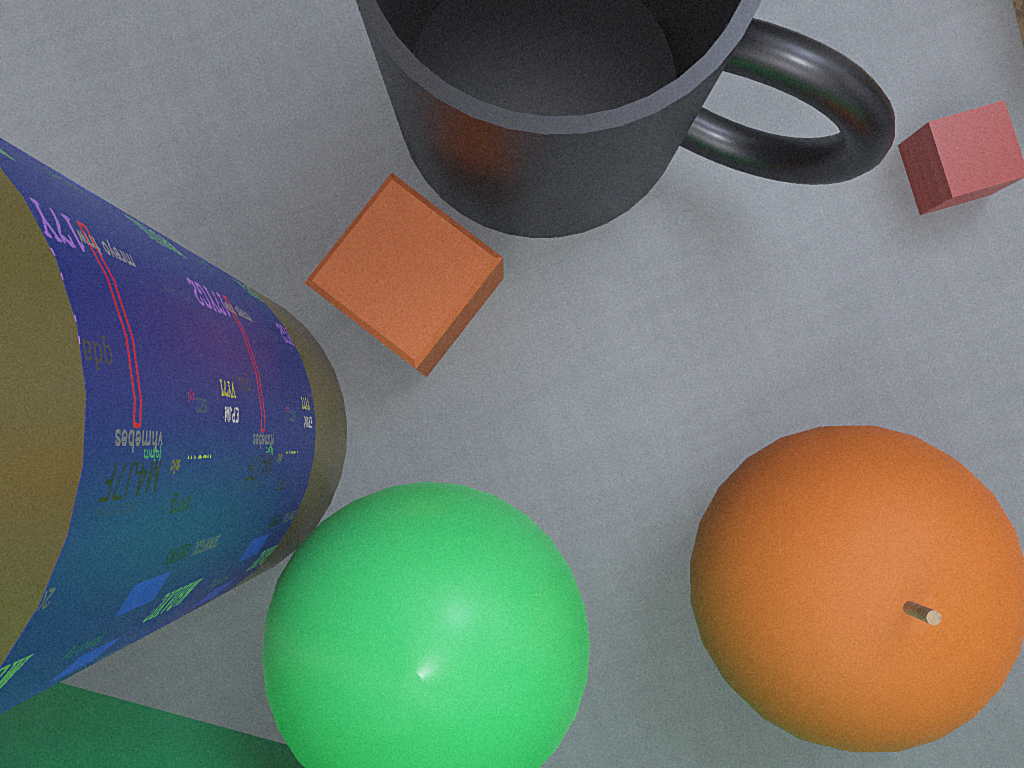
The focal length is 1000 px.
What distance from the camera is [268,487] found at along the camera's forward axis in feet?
0.550

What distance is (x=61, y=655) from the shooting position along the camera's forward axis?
10.8 centimetres

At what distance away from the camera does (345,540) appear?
18.8 cm

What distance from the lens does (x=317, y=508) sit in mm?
225

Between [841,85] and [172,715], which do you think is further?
[172,715]

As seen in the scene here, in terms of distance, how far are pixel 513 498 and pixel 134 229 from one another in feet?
0.426

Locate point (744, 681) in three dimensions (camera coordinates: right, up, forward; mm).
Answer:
(46, -59, 196)

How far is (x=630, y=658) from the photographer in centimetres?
23.9

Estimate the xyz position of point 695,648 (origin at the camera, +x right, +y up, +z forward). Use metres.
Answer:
(0.044, -0.063, 0.240)

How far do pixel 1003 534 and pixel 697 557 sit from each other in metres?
0.058

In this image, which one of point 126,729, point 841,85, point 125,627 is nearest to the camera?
point 125,627

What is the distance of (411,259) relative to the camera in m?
0.214

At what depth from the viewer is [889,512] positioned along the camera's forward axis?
0.184 meters

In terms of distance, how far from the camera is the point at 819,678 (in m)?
0.184

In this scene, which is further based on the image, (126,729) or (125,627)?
(126,729)

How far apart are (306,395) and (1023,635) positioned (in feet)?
0.478
